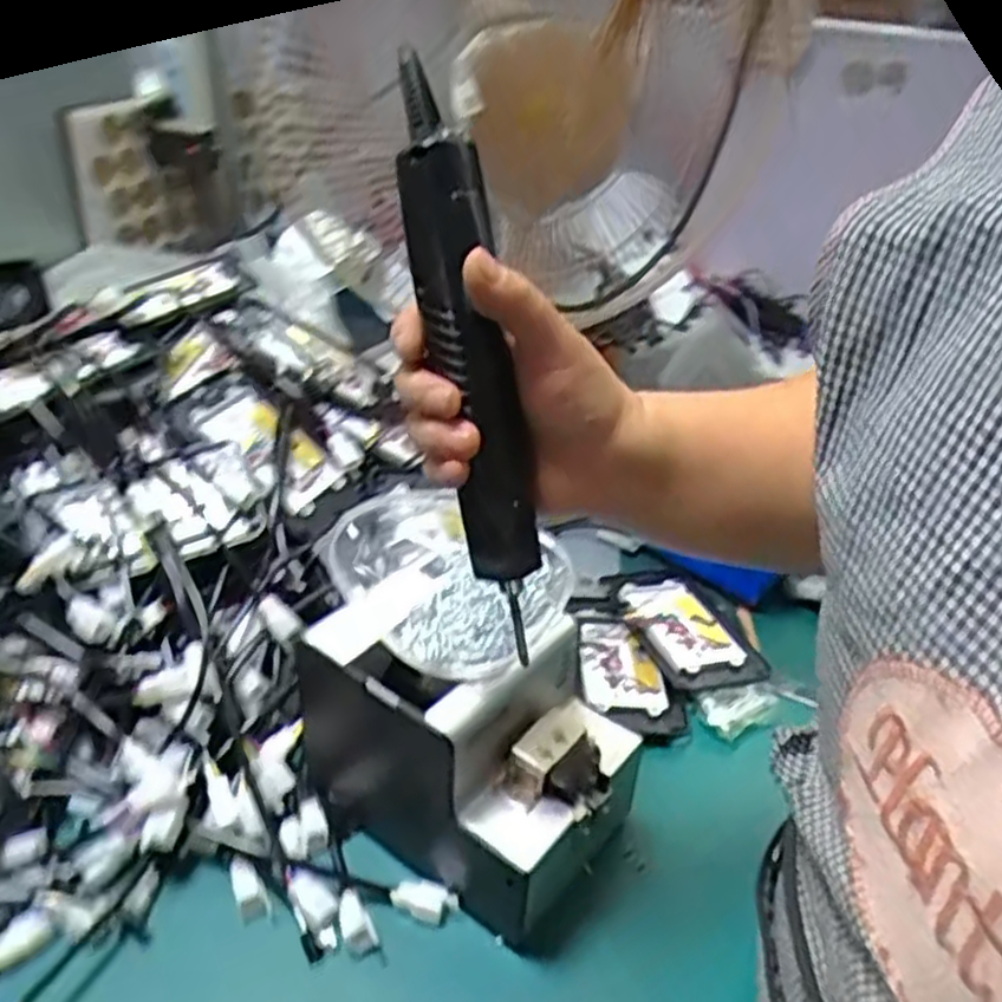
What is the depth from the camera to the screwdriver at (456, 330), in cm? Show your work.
Opposite edges: (413, 49), (525, 665)
Actual size parallel to the image plane ≈ 28.0 cm
Size in pixels = √((525 - 413)² + (665 - 49)²) = 626 px
Focal length ≈ 910 px
Distance = focal length × actual size / size in pixels = 910 × 28.0 / 626 = 40.7 cm
